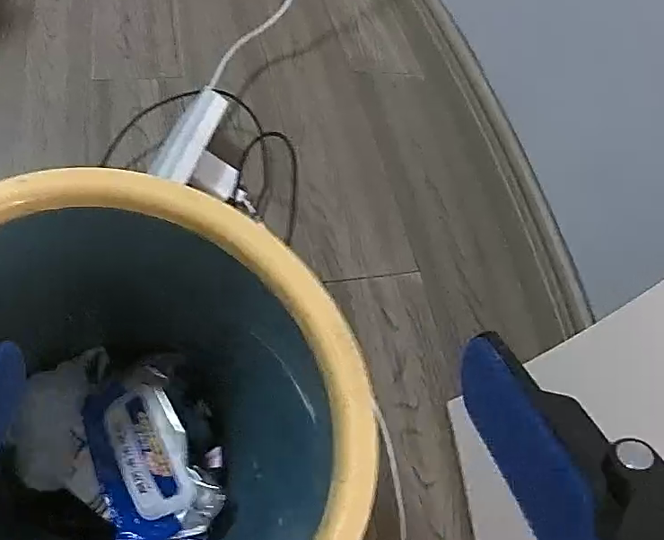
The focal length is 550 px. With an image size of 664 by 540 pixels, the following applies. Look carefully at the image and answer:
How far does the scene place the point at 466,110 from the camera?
2.380 feet

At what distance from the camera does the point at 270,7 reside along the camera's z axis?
29.73 inches

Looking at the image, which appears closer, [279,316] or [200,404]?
[279,316]

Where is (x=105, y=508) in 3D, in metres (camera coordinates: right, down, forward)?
(-0.165, 0.190, 0.373)

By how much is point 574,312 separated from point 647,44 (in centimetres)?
29.3

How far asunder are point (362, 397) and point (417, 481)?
30.9 cm

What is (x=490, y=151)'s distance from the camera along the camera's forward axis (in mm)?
692

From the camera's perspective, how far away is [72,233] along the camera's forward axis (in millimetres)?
275

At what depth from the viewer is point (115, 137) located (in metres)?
0.587

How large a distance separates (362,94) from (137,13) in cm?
33.8

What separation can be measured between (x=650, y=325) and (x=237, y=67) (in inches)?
22.91

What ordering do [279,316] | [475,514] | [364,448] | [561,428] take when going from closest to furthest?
1. [561,428]
2. [364,448]
3. [279,316]
4. [475,514]

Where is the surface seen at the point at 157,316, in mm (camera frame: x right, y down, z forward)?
(-118, 34, 364)

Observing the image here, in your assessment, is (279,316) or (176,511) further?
(176,511)

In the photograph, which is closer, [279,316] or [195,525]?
[279,316]

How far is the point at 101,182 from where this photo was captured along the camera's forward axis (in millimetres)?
263

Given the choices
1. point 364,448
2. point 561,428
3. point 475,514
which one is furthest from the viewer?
point 475,514

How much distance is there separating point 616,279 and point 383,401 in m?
0.273

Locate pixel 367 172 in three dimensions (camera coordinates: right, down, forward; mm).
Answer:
(44, -118, 666)

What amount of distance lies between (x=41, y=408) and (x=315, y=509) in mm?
243

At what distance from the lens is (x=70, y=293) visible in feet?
1.060

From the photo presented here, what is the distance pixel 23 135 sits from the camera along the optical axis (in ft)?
1.813

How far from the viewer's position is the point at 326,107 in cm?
69.4
